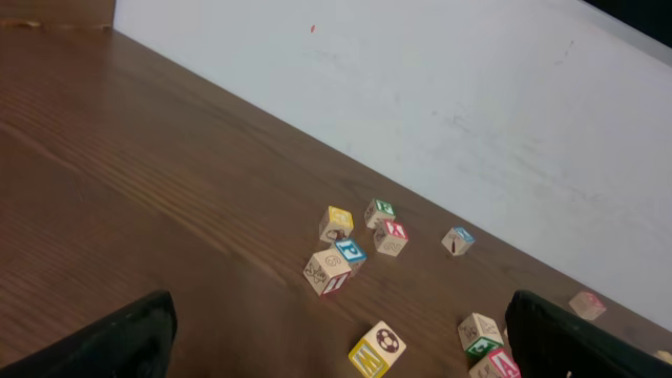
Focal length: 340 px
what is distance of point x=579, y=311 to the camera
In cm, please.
52.7
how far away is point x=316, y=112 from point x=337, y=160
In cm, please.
9.6
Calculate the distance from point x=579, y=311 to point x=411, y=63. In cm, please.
47.0
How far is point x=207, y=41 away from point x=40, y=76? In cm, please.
26.0
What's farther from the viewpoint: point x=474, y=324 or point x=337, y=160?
point x=337, y=160
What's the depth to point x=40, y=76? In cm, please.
41.3
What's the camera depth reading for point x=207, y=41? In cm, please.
60.0
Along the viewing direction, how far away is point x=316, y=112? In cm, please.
61.0
